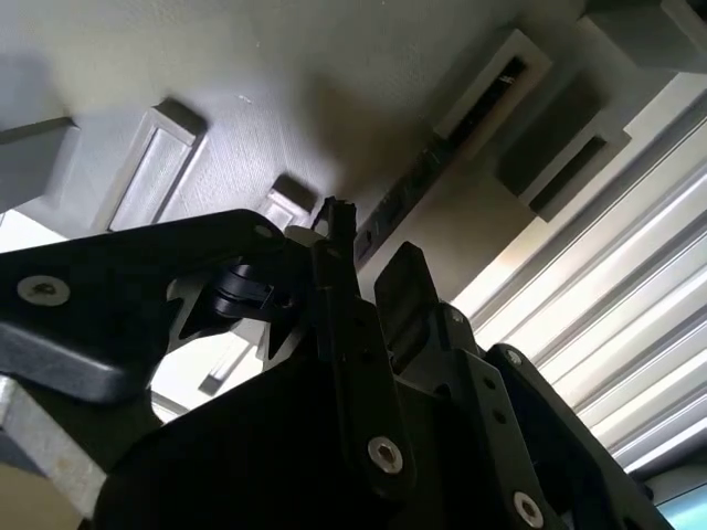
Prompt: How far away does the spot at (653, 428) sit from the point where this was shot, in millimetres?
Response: approx. 230 millimetres

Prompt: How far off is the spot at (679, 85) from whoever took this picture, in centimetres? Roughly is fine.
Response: approx. 15 centimetres

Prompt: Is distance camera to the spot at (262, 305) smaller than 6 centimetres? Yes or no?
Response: no

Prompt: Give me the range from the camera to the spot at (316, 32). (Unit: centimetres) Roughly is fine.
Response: approx. 14 centimetres

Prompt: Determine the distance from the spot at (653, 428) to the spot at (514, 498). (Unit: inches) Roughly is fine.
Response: approx. 9 inches

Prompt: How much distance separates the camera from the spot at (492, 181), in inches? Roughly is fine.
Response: approx. 6 inches

